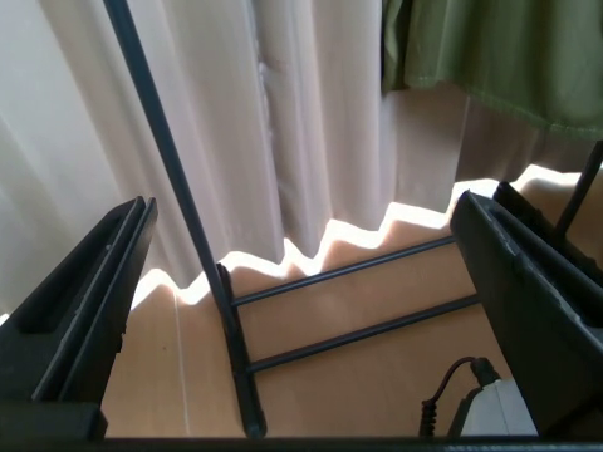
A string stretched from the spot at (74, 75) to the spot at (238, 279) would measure 576 millimeters.
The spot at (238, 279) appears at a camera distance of 1016 millimeters.
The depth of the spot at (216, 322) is 945 millimeters.
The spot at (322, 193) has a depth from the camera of 936 millimeters.
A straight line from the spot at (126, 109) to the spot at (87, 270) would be 605 millimeters long.
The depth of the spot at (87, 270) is 114 millimeters.
